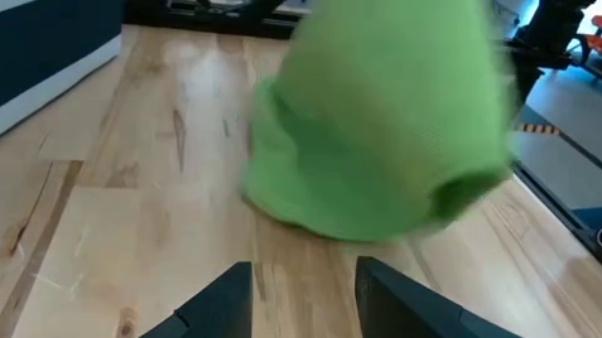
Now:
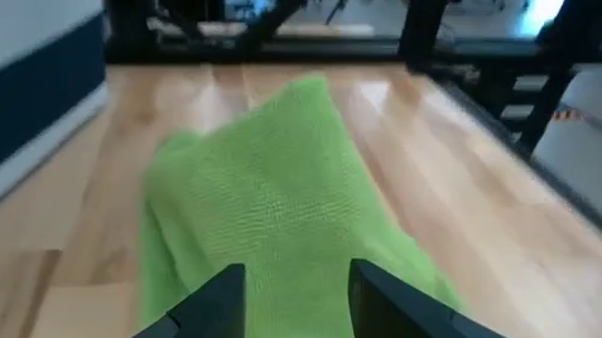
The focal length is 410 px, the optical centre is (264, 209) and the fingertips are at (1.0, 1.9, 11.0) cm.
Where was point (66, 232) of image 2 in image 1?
[87, 148]
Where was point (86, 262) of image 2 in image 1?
[104, 171]
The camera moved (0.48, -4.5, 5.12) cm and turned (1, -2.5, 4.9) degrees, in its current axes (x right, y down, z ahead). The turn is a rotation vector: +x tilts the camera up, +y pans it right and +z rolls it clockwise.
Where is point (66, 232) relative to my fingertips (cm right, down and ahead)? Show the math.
In image 1: (87, 148)
Lens distortion: small
With the camera's turn undone = (87, 148) rotated by (-1, 2.5, -4.9) degrees = (104, 171)
Parallax in y = 171 − 232 = -61 px
Pixels from centre = 171 − 209 = -38 px
Depth = (focal length × move down − pixels from centre × move ahead) ÷ parallax = (410 × (-4.5) − (-38) × 5.12) ÷ (-61) = (-1845 − (-194.56)) ÷ (-61) = -1650.44 ÷ (-61) = 27.1 cm
Right of the camera = (x − centre x) × depth ÷ focal length = (66 − 264) × 27.1 ÷ 410 = -13.1 cm
Down from the camera = (y − centre y) × depth ÷ focal length = (232 − 209) × 27.1 ÷ 410 = 1.5 cm
Offset = (right, down, depth) − fingertips = (-13.1, 1.5, 27.1) − (1.0, 1.9, 11.0) = (-14.1, -0.4, 16.1) cm
Between the fingers? no
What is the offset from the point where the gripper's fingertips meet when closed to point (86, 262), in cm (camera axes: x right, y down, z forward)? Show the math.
In image 1: (104, 171)
Lens distortion: small
With the camera's turn undone = (104, 171) rotated by (-1, 2.5, -4.9) degrees = (122, 192)
Parallax in y = 192 − 262 = -70 px
Pixels from centre = 192 − 209 = -17 px
Depth = (focal length × move down − pixels from centre × move ahead) ÷ parallax = (410 × (-4.5) − (-17) × 5.12) ÷ (-70) = (-1845 − (-87.04)) ÷ (-70) = -1757.96 ÷ (-70) = 25.1 cm
Right of the camera = (x − centre x) × depth ÷ focal length = (86 − 264) × 25.1 ÷ 410 = -10.9 cm
Down from the camera = (y − centre y) × depth ÷ focal length = (262 − 209) × 25.1 ÷ 410 = 3.2 cm
Offset = (right, down, depth) − fingertips = (-10.9, 3.2, 25.1) − (1.0, 1.9, 11.0) = (-11.9, 1.3, 14.1) cm
Between the fingers? no
